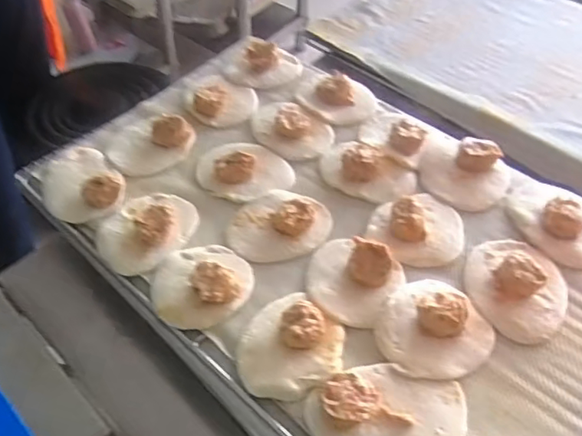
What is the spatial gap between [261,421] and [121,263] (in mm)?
206

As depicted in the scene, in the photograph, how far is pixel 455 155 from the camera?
0.657m

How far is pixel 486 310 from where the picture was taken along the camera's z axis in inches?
20.90

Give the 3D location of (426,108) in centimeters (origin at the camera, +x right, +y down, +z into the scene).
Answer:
(19.8, -16.2, 83.2)

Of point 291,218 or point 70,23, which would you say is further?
point 70,23

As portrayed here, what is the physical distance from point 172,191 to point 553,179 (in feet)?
1.576

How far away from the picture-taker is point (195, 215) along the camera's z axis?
0.592 m

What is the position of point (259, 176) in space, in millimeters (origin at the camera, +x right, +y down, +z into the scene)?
(-36, -47, 627)

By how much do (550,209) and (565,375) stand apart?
0.534 ft

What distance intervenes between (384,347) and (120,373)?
0.871 feet

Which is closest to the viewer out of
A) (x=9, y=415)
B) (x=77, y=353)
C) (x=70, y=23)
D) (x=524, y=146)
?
(x=9, y=415)

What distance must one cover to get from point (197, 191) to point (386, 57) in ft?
1.364

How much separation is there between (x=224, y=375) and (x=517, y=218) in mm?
339

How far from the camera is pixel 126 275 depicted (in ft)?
1.798

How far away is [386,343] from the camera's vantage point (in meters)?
0.507

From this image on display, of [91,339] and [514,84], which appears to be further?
[514,84]

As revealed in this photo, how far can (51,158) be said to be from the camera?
645 millimetres

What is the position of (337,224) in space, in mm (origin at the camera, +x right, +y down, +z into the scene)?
(48, 7, 601)

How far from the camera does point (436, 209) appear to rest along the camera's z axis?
610mm

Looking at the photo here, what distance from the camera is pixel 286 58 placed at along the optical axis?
2.520 feet

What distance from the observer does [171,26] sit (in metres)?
1.857

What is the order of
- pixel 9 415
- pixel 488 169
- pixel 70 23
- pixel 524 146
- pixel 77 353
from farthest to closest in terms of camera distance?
1. pixel 70 23
2. pixel 524 146
3. pixel 488 169
4. pixel 77 353
5. pixel 9 415

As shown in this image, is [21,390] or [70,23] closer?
[21,390]
